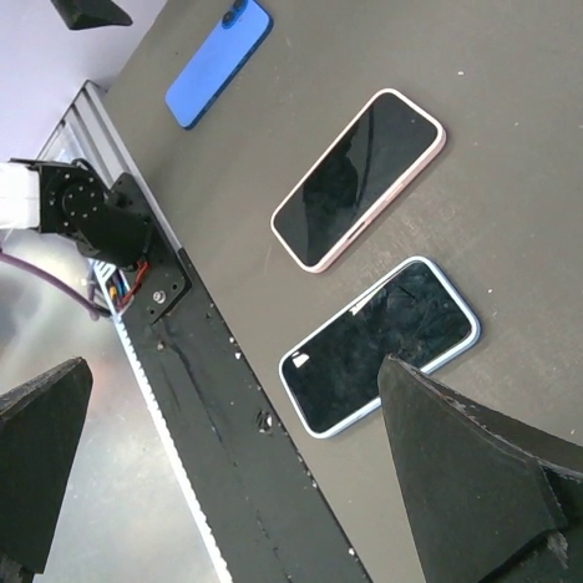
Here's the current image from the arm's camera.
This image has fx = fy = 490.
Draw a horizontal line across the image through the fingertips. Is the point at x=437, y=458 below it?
Yes.
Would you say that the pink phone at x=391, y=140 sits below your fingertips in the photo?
No.
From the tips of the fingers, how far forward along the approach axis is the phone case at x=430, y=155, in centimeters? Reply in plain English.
For the fingertips to be even with the phone case at x=430, y=155, the arm must advance 24 cm.
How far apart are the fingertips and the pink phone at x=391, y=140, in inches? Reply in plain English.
From the fingertips, the distance to the pink phone at x=391, y=140 comes to 12 in.
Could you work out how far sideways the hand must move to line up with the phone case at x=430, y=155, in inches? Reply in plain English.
The TCP must translate sideways to align with the phone case at x=430, y=155, by 6 in right.
